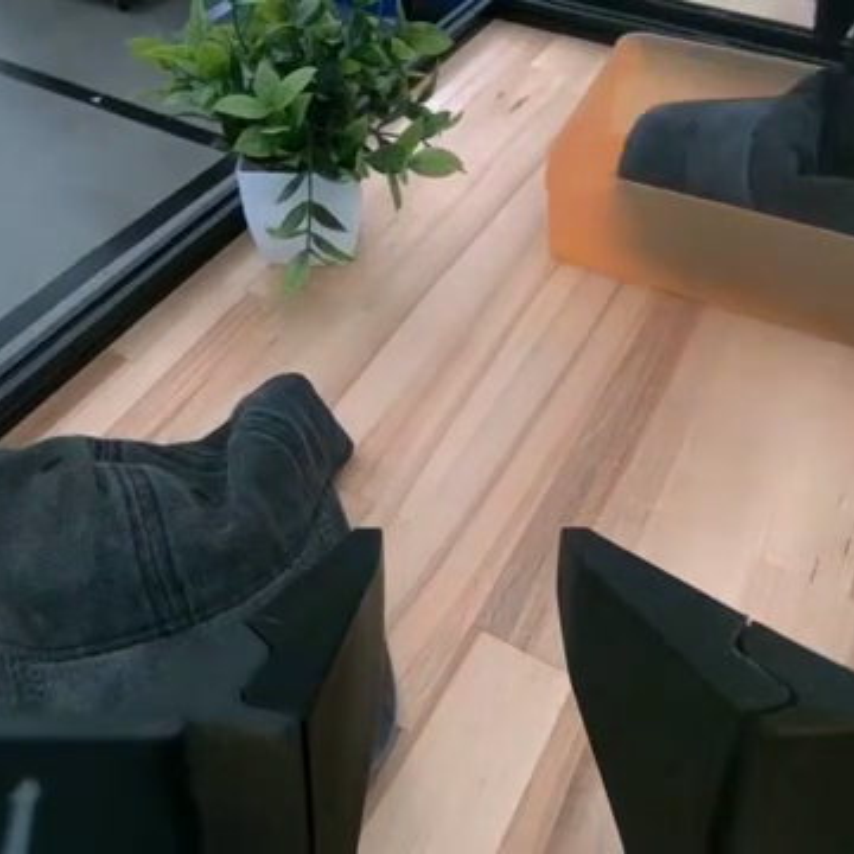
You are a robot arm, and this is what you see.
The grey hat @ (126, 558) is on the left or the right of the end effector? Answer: Left.
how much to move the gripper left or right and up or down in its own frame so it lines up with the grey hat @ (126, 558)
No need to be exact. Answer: 0.11 meters to the left; 0.08 meters down.
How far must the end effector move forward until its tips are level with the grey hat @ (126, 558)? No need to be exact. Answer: 0.14 meters.
